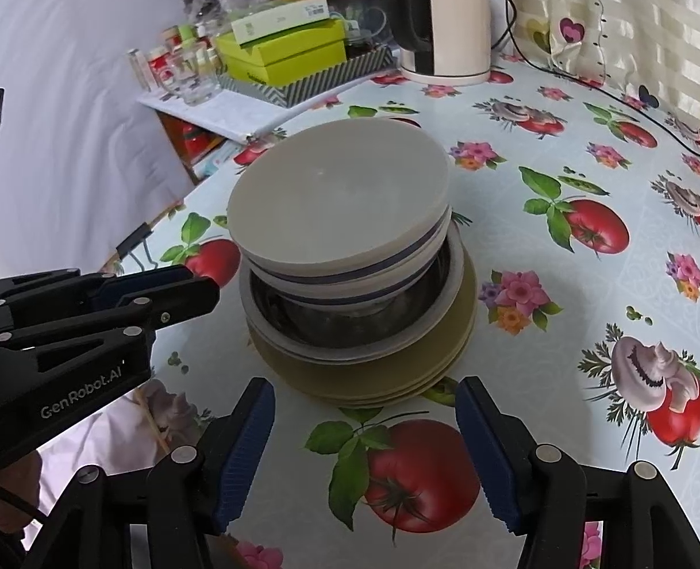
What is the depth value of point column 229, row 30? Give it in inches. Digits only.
23.1

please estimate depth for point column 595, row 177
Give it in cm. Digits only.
28.8

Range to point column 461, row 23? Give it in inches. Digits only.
14.5

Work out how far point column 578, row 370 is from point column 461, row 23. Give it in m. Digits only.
0.451

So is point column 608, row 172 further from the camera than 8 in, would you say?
Yep.

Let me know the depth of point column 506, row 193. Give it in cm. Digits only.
29.0

